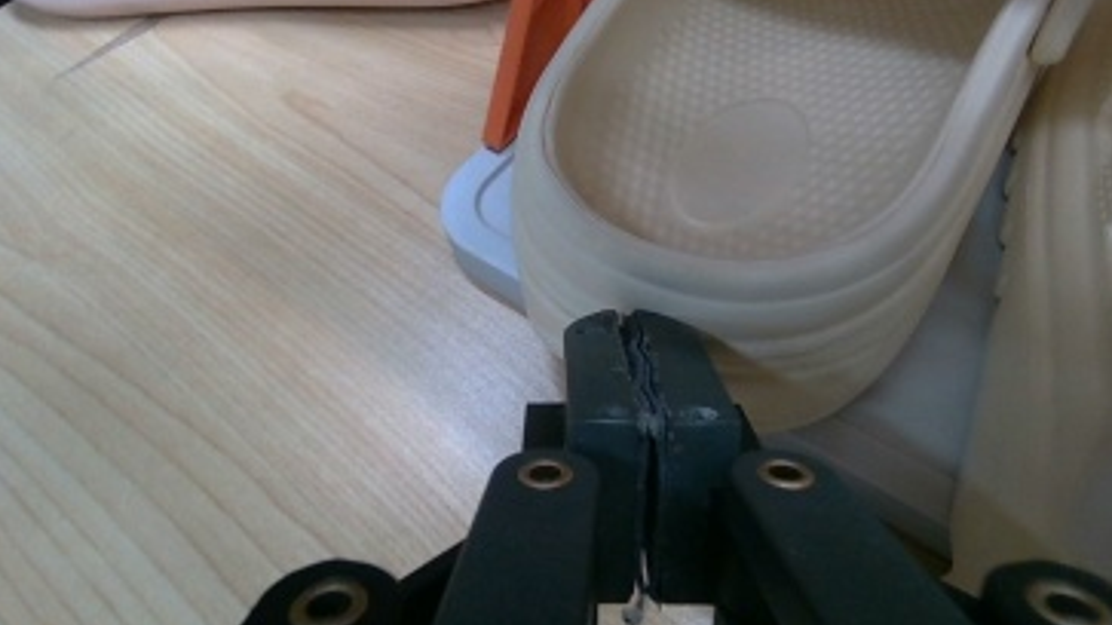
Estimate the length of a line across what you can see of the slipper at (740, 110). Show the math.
Actual span ≈ 7.5 cm
Endpoints: (581, 24), (961, 230)
Apparent span = √((961 - 581)² + (230 - 24)²) = 432 px
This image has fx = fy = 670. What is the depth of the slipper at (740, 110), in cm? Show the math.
Distance from the camera = focal length · actual span / apparent span = 670 · 7.5 / 432 = 11.6 cm
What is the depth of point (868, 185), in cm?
10.6
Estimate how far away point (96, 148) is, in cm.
22.7
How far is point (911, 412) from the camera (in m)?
0.139
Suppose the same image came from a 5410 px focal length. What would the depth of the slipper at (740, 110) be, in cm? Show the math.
Distance from the camera = focal length · actual span / apparent span = 5410 · 7.5 / 432 = 93.9 cm
